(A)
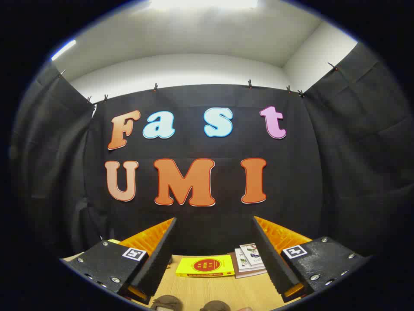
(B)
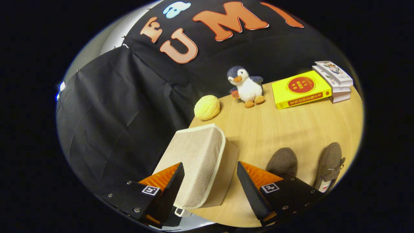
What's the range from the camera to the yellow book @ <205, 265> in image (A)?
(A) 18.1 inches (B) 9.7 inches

A

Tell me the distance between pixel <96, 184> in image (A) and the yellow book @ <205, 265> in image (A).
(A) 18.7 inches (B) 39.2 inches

B

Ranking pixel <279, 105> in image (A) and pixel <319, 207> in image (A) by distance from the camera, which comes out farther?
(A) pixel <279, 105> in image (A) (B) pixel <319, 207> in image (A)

A

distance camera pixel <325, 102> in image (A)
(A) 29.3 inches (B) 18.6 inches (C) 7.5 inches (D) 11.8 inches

A

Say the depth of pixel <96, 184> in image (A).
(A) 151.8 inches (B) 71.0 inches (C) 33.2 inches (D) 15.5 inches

C

